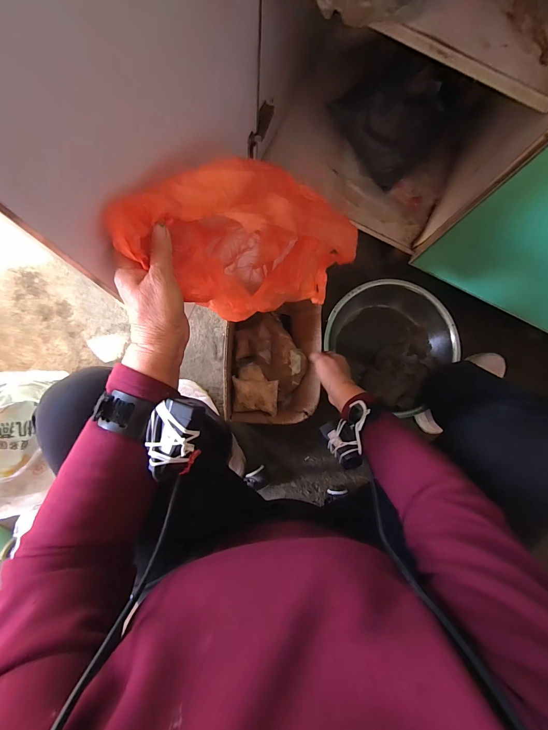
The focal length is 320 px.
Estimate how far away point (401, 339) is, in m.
0.71
